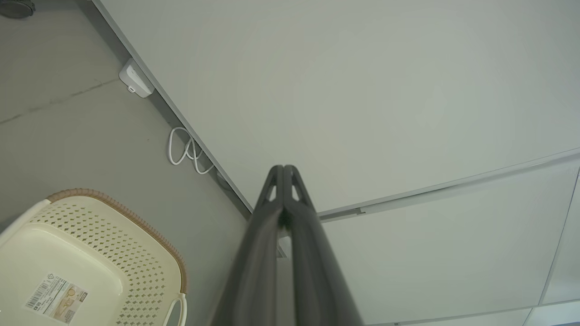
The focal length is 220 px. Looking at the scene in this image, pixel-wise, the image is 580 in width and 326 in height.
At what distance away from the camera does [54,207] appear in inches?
12.32

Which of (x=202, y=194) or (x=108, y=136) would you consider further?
(x=202, y=194)

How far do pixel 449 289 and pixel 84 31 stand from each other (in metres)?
1.844

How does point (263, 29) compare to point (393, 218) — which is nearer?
point (263, 29)

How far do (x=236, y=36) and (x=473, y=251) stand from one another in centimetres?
127.3

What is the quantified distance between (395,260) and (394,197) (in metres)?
0.421

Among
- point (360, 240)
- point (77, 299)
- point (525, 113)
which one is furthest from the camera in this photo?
point (360, 240)

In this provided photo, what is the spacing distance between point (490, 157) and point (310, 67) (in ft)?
2.160

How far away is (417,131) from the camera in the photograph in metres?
0.674

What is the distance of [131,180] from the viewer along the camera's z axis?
55.4 centimetres

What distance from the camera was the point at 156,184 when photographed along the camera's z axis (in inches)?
24.38

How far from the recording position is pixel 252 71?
0.603 metres

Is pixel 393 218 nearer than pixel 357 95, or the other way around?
pixel 357 95

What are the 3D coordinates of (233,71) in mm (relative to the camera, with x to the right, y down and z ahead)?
(-155, -233, 605)

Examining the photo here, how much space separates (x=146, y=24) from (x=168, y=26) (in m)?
0.058

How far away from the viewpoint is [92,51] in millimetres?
549

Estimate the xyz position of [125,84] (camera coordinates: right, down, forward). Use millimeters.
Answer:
(-471, -206, 619)

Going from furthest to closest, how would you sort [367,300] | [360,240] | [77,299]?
[367,300]
[360,240]
[77,299]

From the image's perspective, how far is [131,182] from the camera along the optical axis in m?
0.553

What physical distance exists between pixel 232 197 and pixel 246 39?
624 mm

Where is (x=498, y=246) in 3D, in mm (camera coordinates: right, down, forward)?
(912, 394, 931)

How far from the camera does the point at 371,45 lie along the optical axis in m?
0.546

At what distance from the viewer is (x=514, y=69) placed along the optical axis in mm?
547
